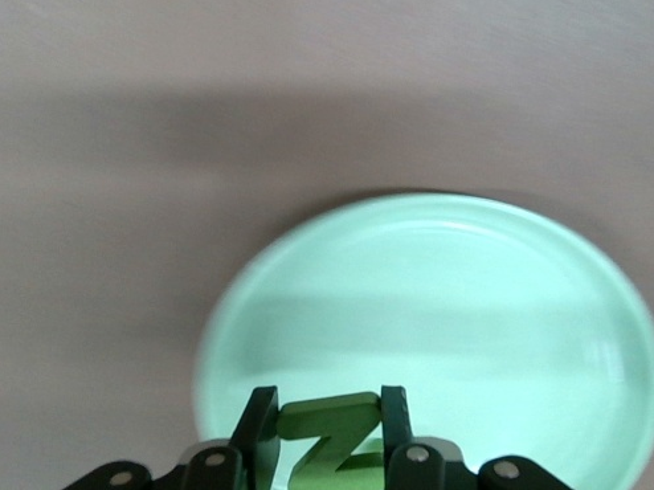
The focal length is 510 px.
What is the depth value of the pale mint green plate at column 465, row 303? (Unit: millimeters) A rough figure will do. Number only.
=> 225
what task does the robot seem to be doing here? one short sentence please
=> it seems to be moving a green letter z to or from a plate.
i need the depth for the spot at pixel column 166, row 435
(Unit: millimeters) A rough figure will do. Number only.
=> 269
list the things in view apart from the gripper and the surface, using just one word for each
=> plate, letter
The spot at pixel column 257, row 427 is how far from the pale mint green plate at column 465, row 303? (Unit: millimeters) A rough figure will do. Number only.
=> 120
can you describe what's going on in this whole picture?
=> a dark gripper is holding a green piece shaped like a letter z. behind it there's a round pale mint green plate on a plain greyish-brown surface. the background looks a bit blurry.
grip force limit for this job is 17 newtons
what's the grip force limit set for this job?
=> 17 newtons
